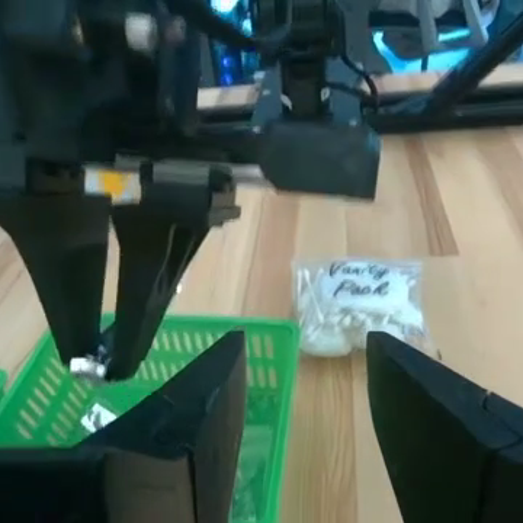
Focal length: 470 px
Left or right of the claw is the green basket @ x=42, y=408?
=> For alignment with the green basket @ x=42, y=408, the direction of travel is left.
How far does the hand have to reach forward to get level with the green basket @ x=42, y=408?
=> Moving straight along its axis, the tool tip reaches the level of the green basket @ x=42, y=408 after 12.5 centimeters.
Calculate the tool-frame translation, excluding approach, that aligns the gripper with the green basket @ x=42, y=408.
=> To line the gripper up with the green basket @ x=42, y=408 in its own frame, it should move 14.0 centimeters left and 11.2 centimeters down.
